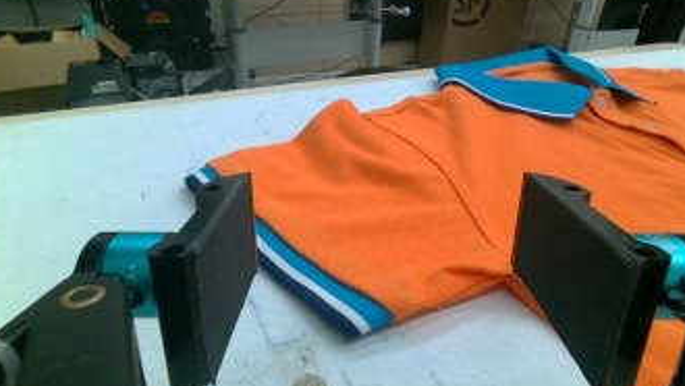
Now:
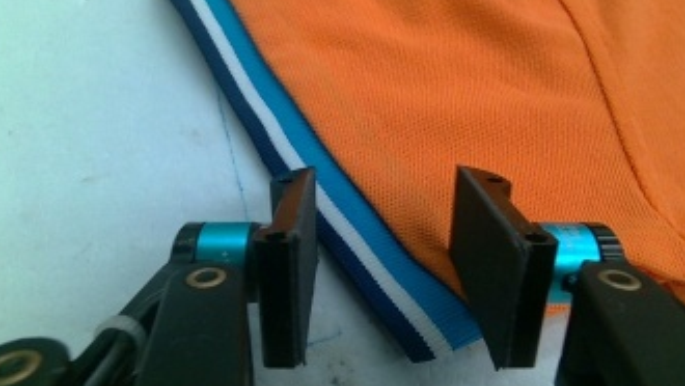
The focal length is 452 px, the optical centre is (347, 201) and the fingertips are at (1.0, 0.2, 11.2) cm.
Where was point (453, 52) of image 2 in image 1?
[365, 193]
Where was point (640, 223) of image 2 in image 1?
[482, 254]
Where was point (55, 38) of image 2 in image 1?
[125, 219]
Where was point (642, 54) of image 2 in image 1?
[485, 179]
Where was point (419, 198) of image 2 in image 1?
[346, 260]
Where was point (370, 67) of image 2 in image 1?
[314, 207]
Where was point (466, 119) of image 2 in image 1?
[375, 223]
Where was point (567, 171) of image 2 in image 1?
[439, 240]
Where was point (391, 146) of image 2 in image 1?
[328, 239]
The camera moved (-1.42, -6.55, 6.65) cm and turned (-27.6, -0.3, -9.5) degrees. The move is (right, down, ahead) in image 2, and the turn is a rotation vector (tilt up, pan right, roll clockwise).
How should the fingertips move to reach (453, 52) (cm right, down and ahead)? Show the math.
In image 1: (365, 193)
Lens distortion: small
With the camera's turn undone = (365, 193) rotated by (27.6, 0.3, 9.5) degrees = (391, -40)
Parallax in y = -40 - 52 = -92 px
Pixels from centre = -40 - 201 = -241 px
Depth = (focal length × move down - pixels from centre × move ahead) / parallax = (452 × (-6.55) - (-241) × 6.65) / (-92) = (-2960.6 - (-1602.65)) / (-92) = -1357.95 / (-92) = 14.8 cm
Right of the camera = (x - centre x) × depth / focal length = (453 - 347) × 14.8 / 452 = 3.5 cm
Down from the camera = (y - centre y) × depth / focal length = (52 - 201) × 14.8 / 452 = -4.9 cm
Offset = (right, down, depth) - fingertips = (3.5, -4.9, 14.8) - (1.0, 0.2, 11.2) = (2.5, -5.1, 3.6) cm
Would the fingertips close on that exact spot? no
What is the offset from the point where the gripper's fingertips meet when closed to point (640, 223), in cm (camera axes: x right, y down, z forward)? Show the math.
In image 1: (482, 254)
Lens distortion: small
With the camera's turn undone = (482, 254) rotated by (27.6, 0.3, 9.5) degrees = (499, 53)
Parallax in y = 53 - 223 = -170 px
Pixels from centre = 53 - 201 = -148 px
Depth = (focal length × move down - pixels from centre × move ahead) / parallax = (452 × (-6.55) - (-148) × 6.65) / (-170) = (-2960.6 - (-984.2)) / (-170) = -1976.4 / (-170) = 11.6 cm
Right of the camera = (x - centre x) × depth / focal length = (640 - 347) × 11.6 / 452 = 7.5 cm
Down from the camera = (y - centre y) × depth / focal length = (223 - 201) × 11.6 / 452 = 0.6 cm
Offset = (right, down, depth) - fingertips = (7.5, 0.6, 11.6) - (1.0, 0.2, 11.2) = (6.5, 0.4, 0.4) cm
Would the fingertips close on that exact spot? no
